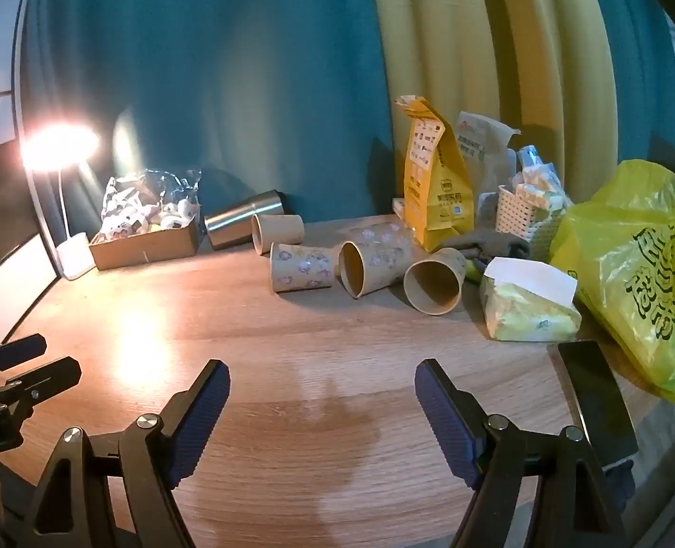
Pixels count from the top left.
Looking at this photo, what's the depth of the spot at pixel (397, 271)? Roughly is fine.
The camera is separated from the spot at pixel (397, 271) by 382mm.

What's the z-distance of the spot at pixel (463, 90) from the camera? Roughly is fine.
The picture puts the spot at pixel (463, 90) at a depth of 501mm.

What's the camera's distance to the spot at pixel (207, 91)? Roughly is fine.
Looking through the camera, the spot at pixel (207, 91) is about 470mm away.

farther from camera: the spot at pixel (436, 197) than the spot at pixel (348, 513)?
Yes

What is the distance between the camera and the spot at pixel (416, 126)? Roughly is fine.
The spot at pixel (416, 126) lies at roughly 489mm from the camera.

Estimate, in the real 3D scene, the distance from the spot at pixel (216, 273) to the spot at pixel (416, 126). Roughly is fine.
A straight line from the spot at pixel (216, 273) to the spot at pixel (416, 126) would be 455mm long.

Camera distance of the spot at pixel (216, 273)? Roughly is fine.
The spot at pixel (216, 273) has a depth from the camera of 469mm.

